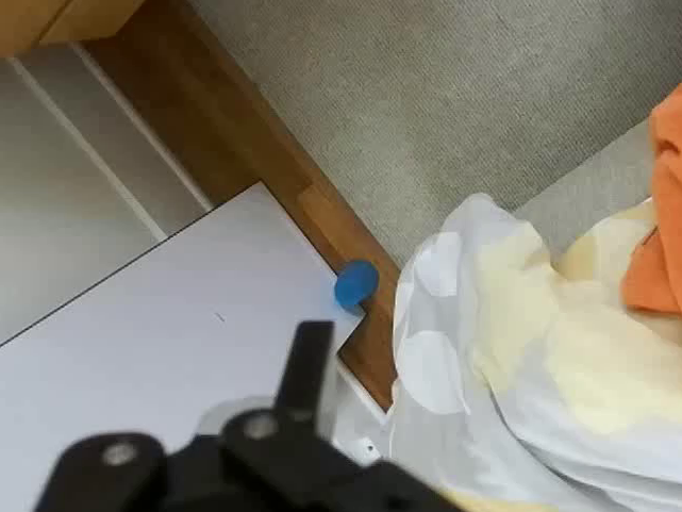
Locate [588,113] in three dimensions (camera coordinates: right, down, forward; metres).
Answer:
(0.423, -0.243, 1.308)

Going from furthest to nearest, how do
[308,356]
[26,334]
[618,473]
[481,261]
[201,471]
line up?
[26,334]
[481,261]
[618,473]
[308,356]
[201,471]

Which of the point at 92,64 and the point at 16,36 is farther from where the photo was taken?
the point at 92,64

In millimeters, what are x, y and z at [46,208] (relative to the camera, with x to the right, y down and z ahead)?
(-467, -76, 1281)

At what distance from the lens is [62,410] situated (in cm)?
99.4

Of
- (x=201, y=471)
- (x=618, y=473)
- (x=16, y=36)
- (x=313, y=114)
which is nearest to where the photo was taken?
(x=201, y=471)

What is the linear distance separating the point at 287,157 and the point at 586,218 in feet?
2.353

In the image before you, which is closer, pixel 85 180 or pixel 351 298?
pixel 85 180

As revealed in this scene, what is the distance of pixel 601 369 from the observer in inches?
27.47

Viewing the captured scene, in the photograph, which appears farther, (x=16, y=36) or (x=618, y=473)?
(x=16, y=36)

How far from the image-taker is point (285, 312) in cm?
141.1

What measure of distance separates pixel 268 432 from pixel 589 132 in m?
1.302

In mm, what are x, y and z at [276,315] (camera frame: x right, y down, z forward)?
(-113, 106, 1389)

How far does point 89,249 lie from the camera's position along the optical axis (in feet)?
4.272

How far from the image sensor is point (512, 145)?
53.98 inches

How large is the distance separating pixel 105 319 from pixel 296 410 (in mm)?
1048

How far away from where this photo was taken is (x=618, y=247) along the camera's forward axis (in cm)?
78.7

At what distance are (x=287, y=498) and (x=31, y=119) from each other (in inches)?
54.88

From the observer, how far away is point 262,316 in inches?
53.65

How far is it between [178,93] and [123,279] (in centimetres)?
51.8

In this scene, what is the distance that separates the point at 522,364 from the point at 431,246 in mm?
302

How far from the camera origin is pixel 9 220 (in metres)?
1.209

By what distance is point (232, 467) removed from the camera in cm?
11.0
